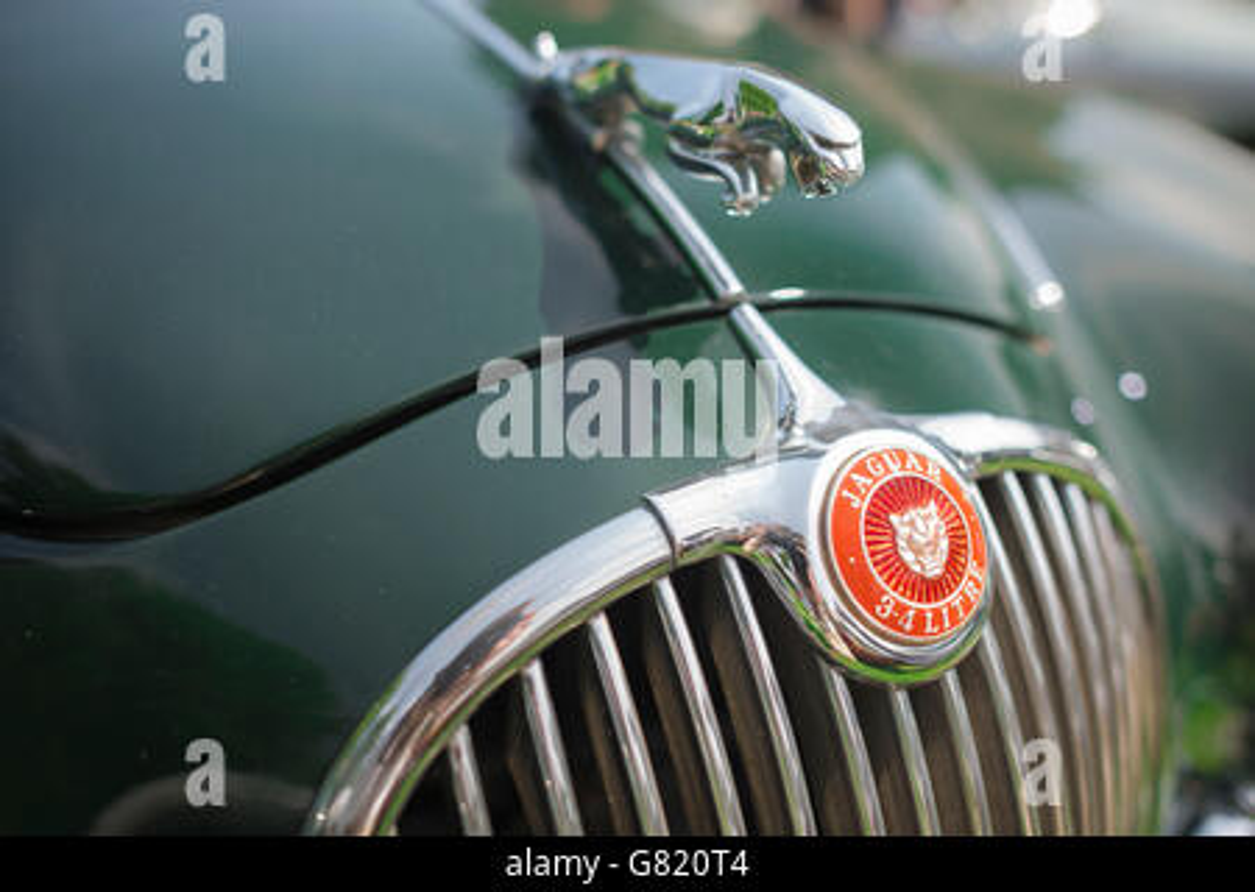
3.6 centimetres of clearance, enough for the round jaguar badge? True or false?
False.

Give me the depth of the chrome grille surround. Measure in centimetres.
58.4

